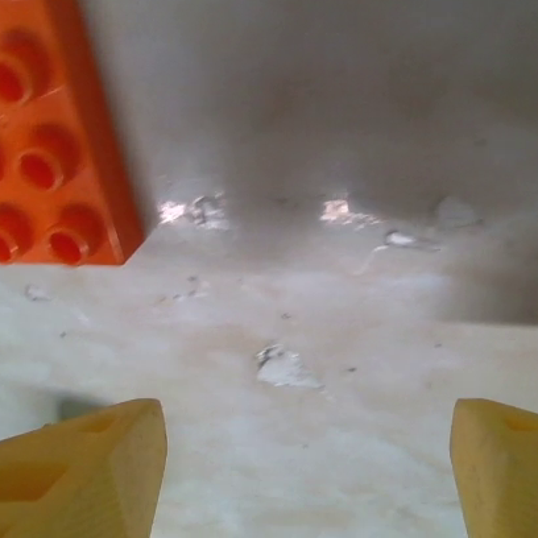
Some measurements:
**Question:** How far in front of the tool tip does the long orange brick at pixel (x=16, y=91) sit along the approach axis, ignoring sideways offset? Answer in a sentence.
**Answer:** That'd be 0.020 metres.

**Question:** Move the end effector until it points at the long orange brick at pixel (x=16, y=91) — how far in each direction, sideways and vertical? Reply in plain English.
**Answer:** Needs 0.049 metres left and 0.055 metres up to point at the long orange brick at pixel (x=16, y=91).

